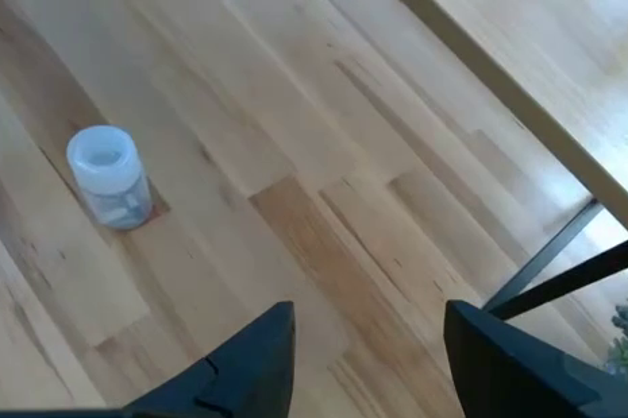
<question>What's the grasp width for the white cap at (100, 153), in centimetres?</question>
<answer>3.1 cm</answer>
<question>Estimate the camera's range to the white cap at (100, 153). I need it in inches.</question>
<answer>8.6 in</answer>
